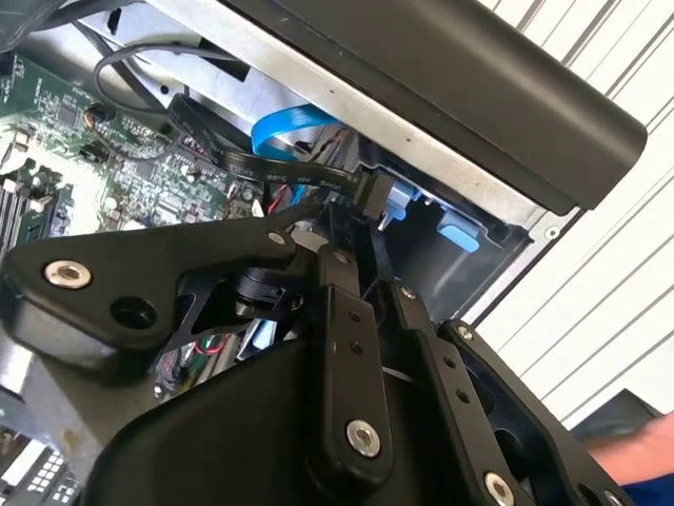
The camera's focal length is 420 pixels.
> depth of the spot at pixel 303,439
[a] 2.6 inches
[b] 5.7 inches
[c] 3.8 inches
[a]
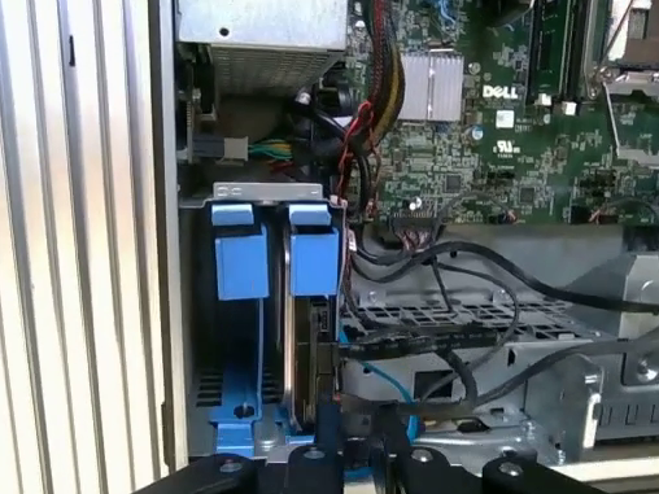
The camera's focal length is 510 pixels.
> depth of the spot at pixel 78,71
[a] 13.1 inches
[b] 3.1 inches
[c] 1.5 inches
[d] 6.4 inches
[a]
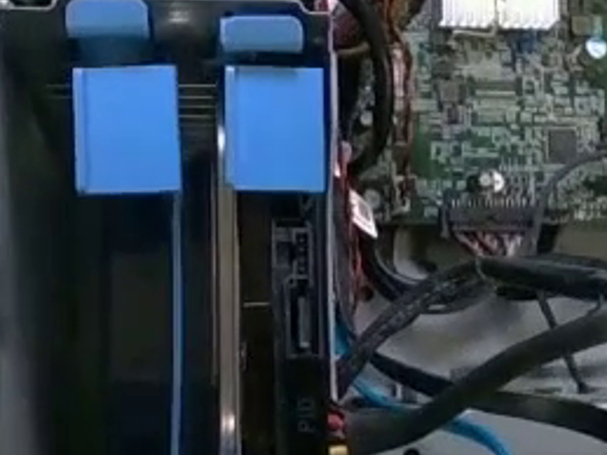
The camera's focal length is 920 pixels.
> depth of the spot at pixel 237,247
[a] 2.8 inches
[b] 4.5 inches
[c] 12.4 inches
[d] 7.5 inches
[d]
